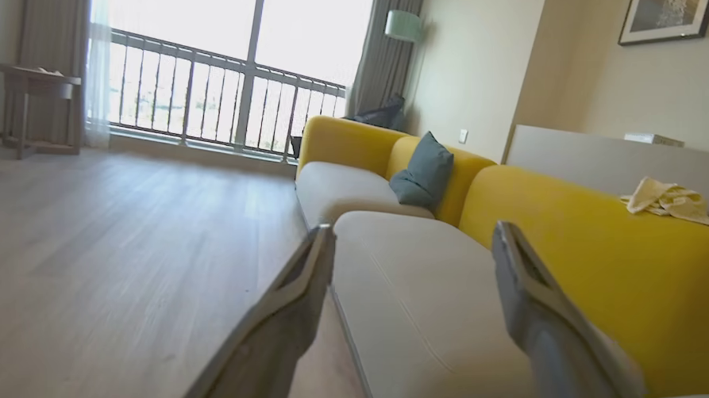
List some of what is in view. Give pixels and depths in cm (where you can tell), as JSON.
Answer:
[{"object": "tall window", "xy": [221, 30]}, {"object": "shaded lamp", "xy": [402, 24], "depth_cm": 317.5}, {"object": "long sofa", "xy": [418, 307], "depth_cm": 90.6}]

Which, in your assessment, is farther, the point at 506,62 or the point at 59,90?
the point at 59,90

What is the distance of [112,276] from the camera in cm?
148.5

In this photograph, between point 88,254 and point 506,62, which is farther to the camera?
point 506,62

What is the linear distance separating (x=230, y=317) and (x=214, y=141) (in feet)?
8.086

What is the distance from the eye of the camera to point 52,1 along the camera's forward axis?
277.8 centimetres

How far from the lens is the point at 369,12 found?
10.959ft

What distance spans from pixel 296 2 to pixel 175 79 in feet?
3.882

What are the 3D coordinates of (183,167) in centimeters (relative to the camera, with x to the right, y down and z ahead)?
(-126.4, -24.0, 311.6)

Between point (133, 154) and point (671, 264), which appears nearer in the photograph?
point (671, 264)

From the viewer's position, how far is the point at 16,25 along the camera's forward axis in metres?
2.727

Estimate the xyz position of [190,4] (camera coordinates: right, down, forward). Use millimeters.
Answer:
(-1308, -1559, 3219)

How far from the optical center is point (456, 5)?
2.734m

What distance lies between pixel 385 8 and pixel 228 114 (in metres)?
1.644

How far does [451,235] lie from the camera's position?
144.6 centimetres

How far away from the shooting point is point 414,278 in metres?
1.039

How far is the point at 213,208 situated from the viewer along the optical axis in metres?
2.371

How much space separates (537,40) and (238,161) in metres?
2.541
